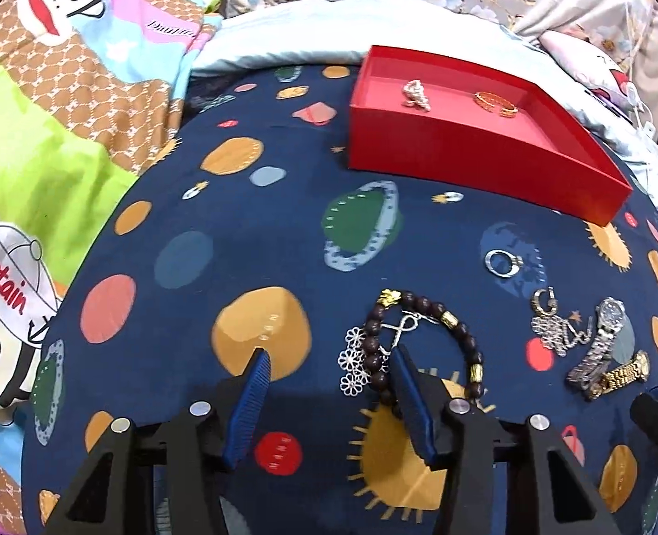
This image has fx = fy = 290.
Q1. Roughly how much farther back than point (320, 406) is point (463, 88)?
A1. 0.189 metres

Q2. Depth reading at point (376, 53)?
A2. 0.289 metres

Q3. Looking at this photo, what's the depth of point (323, 269)?
A3. 0.149 metres

Q4. camera to point (228, 225) distance pls
A4. 0.168 metres

Q5. What's the z-distance of point (186, 201) from the camera?
A5. 0.184 metres

